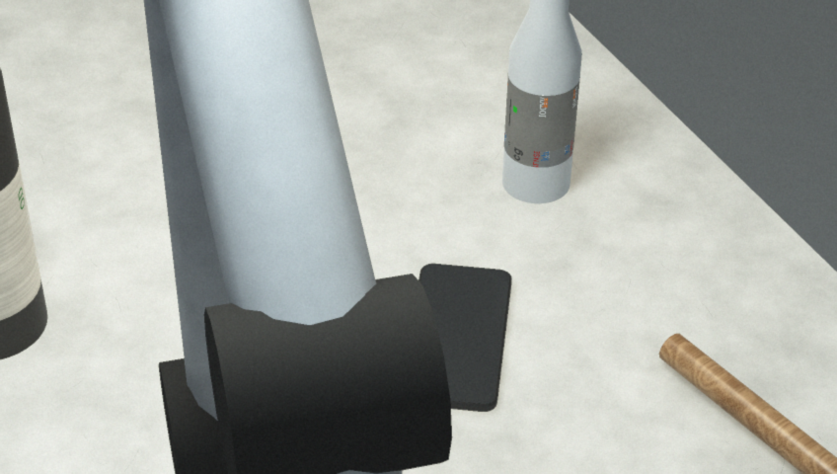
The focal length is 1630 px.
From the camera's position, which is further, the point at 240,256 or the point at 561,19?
the point at 561,19

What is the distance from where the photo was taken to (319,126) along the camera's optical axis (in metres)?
0.725

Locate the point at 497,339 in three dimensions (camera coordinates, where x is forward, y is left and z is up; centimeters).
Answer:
(126.9, -6.2, -8.0)

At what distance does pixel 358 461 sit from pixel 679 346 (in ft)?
1.889

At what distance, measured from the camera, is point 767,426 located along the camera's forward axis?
1.184 meters

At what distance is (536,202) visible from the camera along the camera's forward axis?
140.8cm

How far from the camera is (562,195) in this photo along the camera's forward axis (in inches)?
55.65

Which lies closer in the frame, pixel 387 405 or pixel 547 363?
pixel 387 405

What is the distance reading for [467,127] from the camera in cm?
149.0

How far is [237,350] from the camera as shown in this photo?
69.6cm

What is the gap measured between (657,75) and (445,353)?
6.003ft

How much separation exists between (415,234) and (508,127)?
0.395ft

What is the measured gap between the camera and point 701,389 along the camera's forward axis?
1227 millimetres

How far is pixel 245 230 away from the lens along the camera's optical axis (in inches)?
28.15

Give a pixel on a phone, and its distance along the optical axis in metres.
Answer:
[470, 329], 1.277 metres

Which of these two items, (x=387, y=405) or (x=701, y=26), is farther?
(x=701, y=26)

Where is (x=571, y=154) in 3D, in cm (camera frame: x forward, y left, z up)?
(139.8, -13.2, 7.1)

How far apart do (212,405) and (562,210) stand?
51.2 centimetres
